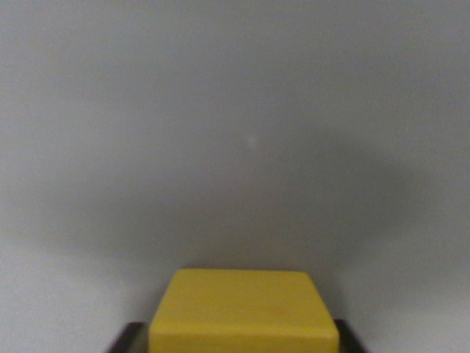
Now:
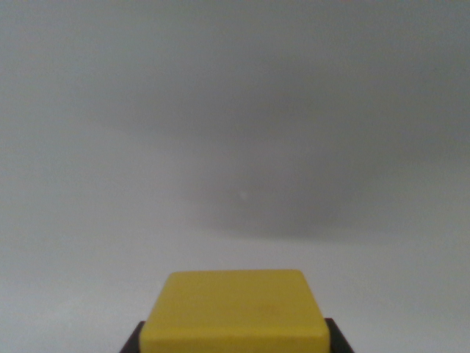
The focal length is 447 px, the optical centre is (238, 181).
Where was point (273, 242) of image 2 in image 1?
[298, 217]
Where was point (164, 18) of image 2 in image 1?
out of view
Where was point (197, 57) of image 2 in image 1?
out of view
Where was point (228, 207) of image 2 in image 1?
[228, 163]
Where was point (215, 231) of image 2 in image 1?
[209, 199]
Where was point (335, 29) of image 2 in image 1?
out of view
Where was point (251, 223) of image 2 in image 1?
[264, 187]
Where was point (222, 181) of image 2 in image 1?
[220, 122]
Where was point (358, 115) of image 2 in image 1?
[433, 16]
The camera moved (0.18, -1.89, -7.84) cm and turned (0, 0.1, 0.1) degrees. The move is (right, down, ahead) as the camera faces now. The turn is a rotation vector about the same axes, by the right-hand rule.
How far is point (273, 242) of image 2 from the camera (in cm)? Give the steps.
Same point in image 1: (298, 217)
Lens distortion: small
Without the rotation = (298, 217) rotated by (0, -0.1, -0.1) degrees = (297, 217)
Shift in y = 217 - 242 = -25 px
Pixels from centre = 217 - 181 = 36 px
Depth = (focal length · move down - pixels from centre · move ahead) / shift = (447 · (-1.89) - 36 · (-7.84)) / (-25) = (-844.83 - (-282.24)) / (-25) = -562.59 / (-25) = 22.5 cm
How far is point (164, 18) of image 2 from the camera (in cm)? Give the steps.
Same point in image 1: out of view, so can't triangulate
Depth ≈ 21.3 cm
